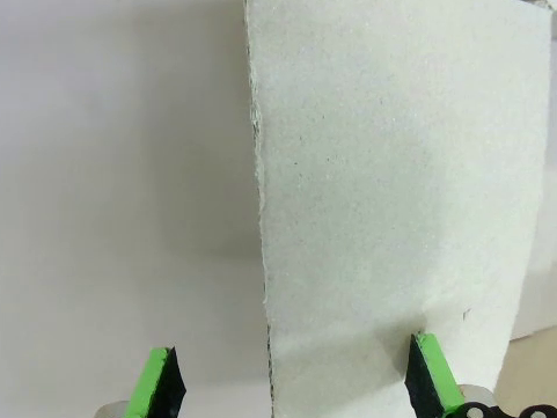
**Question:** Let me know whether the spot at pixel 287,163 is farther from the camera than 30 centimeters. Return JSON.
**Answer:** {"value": false}

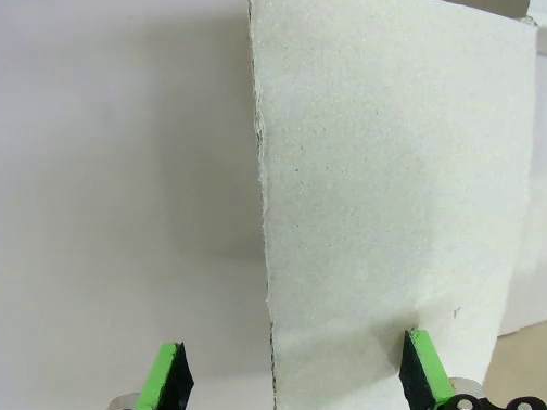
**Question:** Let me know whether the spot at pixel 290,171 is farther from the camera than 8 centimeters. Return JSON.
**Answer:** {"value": true}

